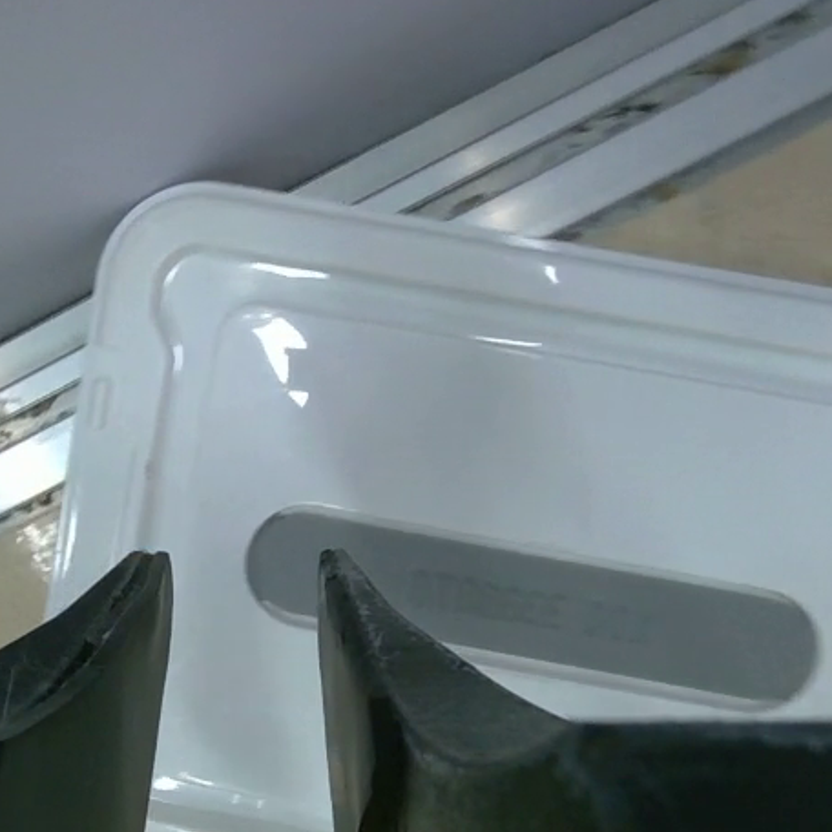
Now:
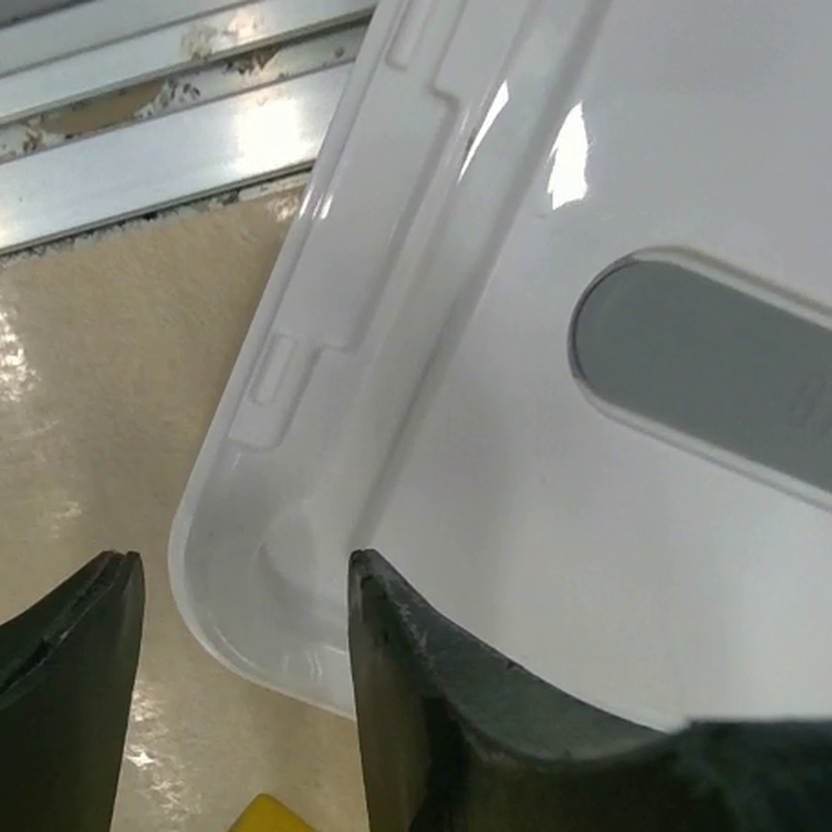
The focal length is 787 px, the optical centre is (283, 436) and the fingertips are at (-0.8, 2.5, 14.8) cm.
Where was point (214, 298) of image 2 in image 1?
[23, 585]
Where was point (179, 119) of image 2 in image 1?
out of view
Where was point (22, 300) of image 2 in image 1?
out of view
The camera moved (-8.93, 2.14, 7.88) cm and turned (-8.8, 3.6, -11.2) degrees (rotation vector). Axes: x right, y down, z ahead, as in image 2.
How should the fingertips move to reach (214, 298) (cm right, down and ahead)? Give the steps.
In image 1: (23, 585)
Lens distortion: small
Corrected for the turn = (23, 585) rotated by (8.8, -3.6, 11.2) degrees = (-42, 407)
Parallax in x = -42 - 214 = -256 px
Pixels from centre = -42 - 283 = -325 px
Depth = (focal length * move right - pixels from centre * move ahead) / parallax = (787 * (-8.93) - (-325) * 7.88) / (-256) = (-7027.91 - (-2561)) / (-256) = -4466.91 / (-256) = 17.4 cm
Right of the camera = (x - centre x) * depth / focal length = (214 - 283) * 17.4 / 787 = -1.5 cm
Down from the camera = (y - centre y) * depth / focal length = (298 - 436) * 17.4 / 787 = -3.1 cm
From the fingertips = (right, down, depth) - fingertips = (-1.5, -3.1, 17.4) - (-0.8, 2.5, 14.8) = (-0.7, -5.6, 2.6) cm
Between the fingers? no
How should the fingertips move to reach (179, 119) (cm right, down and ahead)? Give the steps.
In image 1: out of view, so can't triangulate
Depth: about 18.9 cm
Right of the camera = (x - centre x) * depth / focal length = (179 - 283) * 18.9 / 787 = -2.5 cm
Down from the camera = (y - centre y) * depth / focal length = (119 - 436) * 18.9 / 787 = -7.6 cm
From the fingertips = (right, down, depth) - fingertips = (-2.5, -7.6, 18.9) - (-0.8, 2.5, 14.8) = (-1.7, -10.1, 4.1) cm
Between the fingers? no
